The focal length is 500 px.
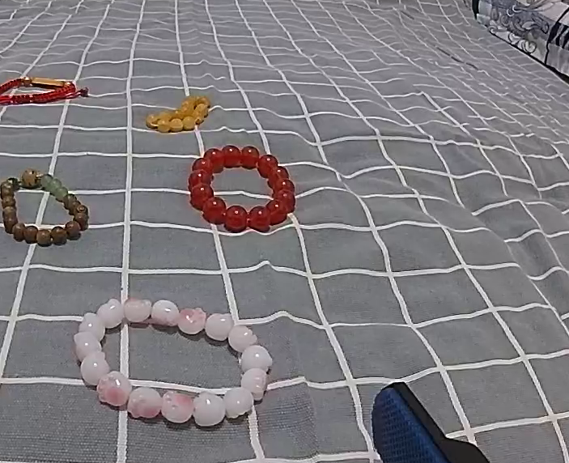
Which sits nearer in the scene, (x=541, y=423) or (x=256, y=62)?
(x=541, y=423)

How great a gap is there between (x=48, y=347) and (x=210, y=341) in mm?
69

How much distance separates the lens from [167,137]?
1.131 ft

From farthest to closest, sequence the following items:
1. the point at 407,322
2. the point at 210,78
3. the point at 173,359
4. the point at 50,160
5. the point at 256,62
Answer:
the point at 256,62, the point at 210,78, the point at 50,160, the point at 407,322, the point at 173,359

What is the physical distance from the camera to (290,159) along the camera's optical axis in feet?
1.164

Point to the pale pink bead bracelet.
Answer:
[175,372]

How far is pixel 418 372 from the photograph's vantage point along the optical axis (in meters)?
0.221

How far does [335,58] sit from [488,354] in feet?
1.408

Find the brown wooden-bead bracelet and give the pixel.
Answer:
[45, 212]

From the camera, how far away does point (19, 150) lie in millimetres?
301

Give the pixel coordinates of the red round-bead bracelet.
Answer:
[241,188]

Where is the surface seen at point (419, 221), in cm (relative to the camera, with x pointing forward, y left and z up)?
(31.8, -8.9, 0.7)

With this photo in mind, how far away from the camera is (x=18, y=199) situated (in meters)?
0.264

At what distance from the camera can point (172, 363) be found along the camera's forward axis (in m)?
0.194

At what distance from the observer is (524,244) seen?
33.2 centimetres

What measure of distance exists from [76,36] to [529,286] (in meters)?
0.537

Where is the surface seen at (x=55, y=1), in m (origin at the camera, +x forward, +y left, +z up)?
(0.673, 0.345, 0.375)

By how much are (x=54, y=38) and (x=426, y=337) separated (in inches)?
20.32

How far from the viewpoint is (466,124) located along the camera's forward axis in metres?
0.442

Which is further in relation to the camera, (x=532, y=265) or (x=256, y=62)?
(x=256, y=62)
